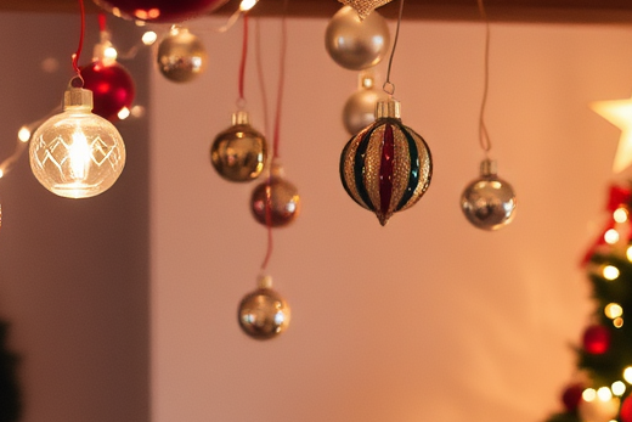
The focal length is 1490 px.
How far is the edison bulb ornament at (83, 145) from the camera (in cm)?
177.8
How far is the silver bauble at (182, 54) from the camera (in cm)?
253.9
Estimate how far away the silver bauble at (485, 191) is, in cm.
251.8
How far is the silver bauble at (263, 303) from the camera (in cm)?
280.5
